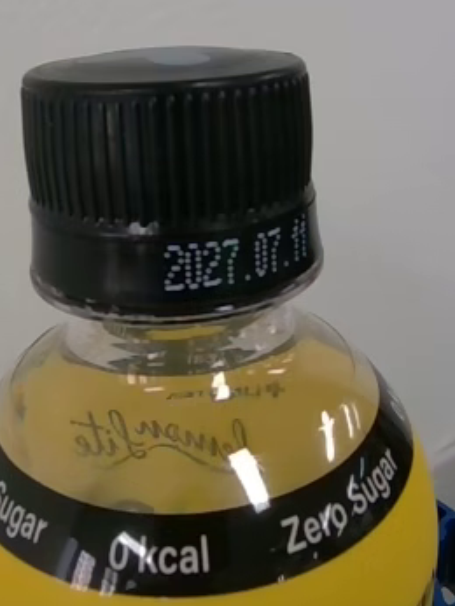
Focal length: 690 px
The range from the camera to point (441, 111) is 27.0 cm.
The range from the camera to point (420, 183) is 27.8 cm.
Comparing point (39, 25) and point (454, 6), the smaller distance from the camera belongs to point (39, 25).
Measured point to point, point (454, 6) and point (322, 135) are 7.4 cm apart.
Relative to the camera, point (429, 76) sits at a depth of 26.0 cm.
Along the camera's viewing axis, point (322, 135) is 24.6 cm out.
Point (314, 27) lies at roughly 22.5 cm from the camera.
